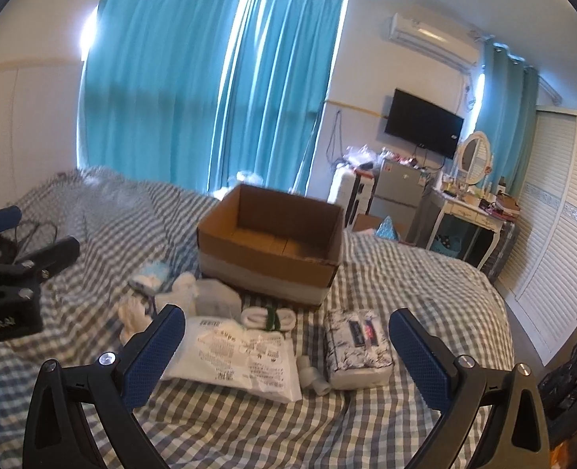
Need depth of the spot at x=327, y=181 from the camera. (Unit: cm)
219.6 centimetres

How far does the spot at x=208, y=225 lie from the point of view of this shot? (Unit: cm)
39.9 centimetres

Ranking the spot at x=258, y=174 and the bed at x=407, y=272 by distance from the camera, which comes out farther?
The spot at x=258, y=174

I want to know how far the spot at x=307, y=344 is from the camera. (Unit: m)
0.349 metres

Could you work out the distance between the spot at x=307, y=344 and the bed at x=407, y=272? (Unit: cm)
33.0 centimetres

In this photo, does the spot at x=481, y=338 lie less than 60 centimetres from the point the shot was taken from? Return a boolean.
True

